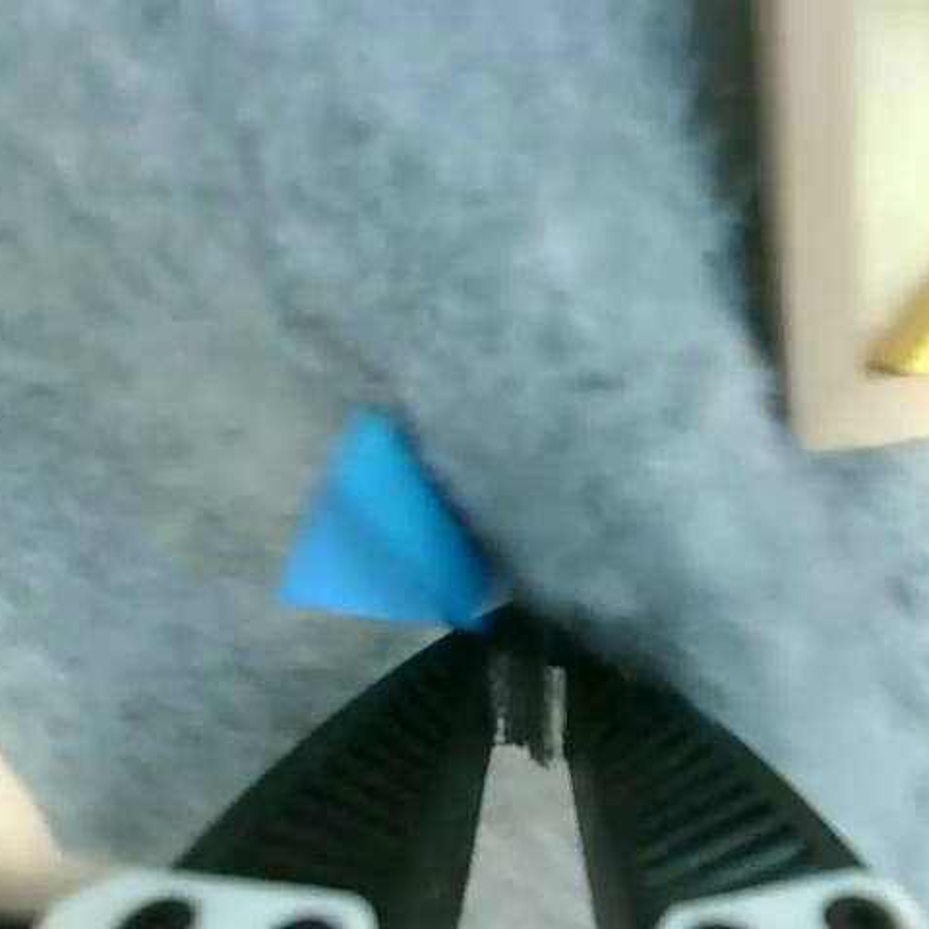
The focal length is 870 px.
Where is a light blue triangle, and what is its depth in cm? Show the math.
Position in the image: (384, 533)
Endpoints: (390, 619), (417, 455)
Span in pixels = √((417 − 390)² + (619 − 455)²) = 166 px
True span ≈ 2.5 cm
Distance = focal length × true span ÷ span in pixels = 870 × 2.5 ÷ 166 = 13.1 cm
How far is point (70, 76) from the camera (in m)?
0.107
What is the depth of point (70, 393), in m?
0.118
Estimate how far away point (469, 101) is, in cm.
11.5
